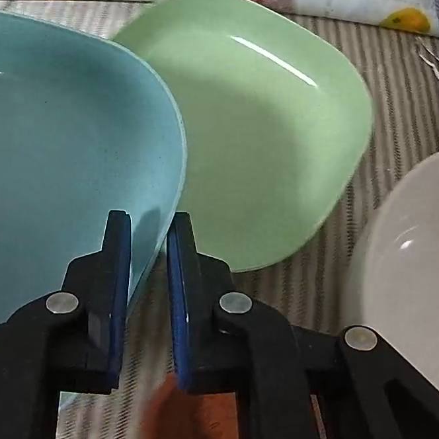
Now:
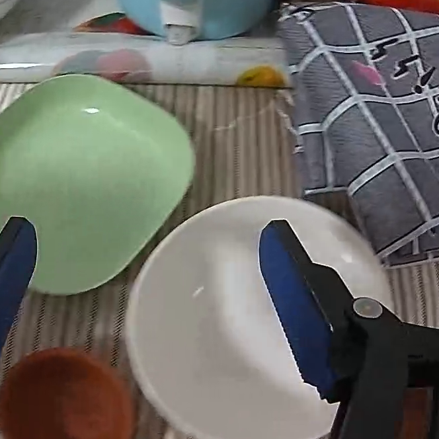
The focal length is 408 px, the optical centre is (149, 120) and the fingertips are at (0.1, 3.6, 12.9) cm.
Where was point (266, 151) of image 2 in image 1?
[418, 101]
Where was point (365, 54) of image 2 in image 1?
out of view
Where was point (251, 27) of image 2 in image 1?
out of view
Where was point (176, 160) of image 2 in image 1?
[354, 104]
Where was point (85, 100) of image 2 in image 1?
[228, 24]
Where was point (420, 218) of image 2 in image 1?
out of view
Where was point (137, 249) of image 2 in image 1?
[327, 207]
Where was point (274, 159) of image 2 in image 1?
[427, 111]
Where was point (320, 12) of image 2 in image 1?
out of view
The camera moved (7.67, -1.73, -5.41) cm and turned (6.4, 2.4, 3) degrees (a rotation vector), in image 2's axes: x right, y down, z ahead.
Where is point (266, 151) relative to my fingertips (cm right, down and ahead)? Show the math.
Match in image 1: (418, 101)
Lens distortion: too large to triangulate
Depth by eye: about 27.5 cm
Right of the camera: about 8.1 cm
Down from the camera: about 2.1 cm
From the fingertips = (right, down, depth) - fingertips = (8.1, 2.1, 27.5) - (0.1, 3.6, 12.9) = (8.0, -1.5, 14.6) cm
Between the fingers? no
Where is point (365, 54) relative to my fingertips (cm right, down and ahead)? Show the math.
Match in image 1: out of view, so can't triangulate
Depth by eye: about 24.6 cm
Right of the camera: about 14.6 cm
Down from the camera: about -4.5 cm
From the fingertips = (right, down, depth) - fingertips = (14.6, -4.5, 24.6) - (0.1, 3.6, 12.9) = (14.5, -8.1, 11.7) cm
Between the fingers? no
